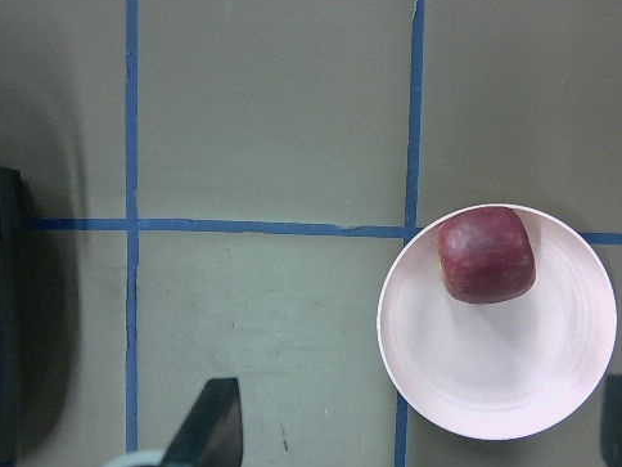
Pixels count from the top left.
Which of the plate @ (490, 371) and the apple is closer to the fingertips of the robot arm?
Answer: The apple.
